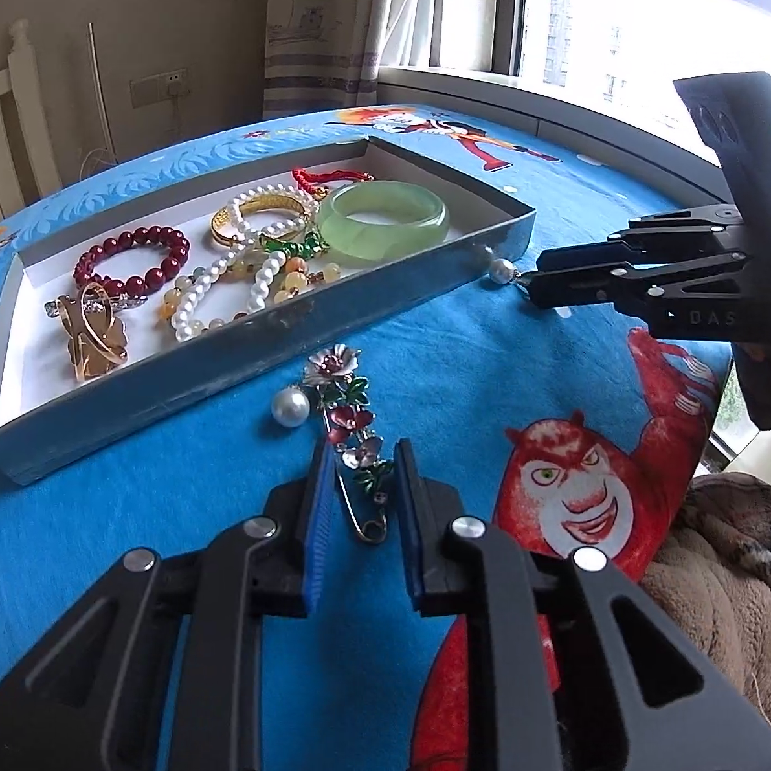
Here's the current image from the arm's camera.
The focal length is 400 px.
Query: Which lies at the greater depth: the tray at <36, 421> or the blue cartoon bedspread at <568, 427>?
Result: The blue cartoon bedspread
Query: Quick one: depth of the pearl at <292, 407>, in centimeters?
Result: 13.7cm
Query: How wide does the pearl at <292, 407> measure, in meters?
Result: 0.014m
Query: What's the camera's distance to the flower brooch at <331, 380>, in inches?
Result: 5.8in
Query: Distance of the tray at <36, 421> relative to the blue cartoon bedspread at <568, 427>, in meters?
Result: 0.198m
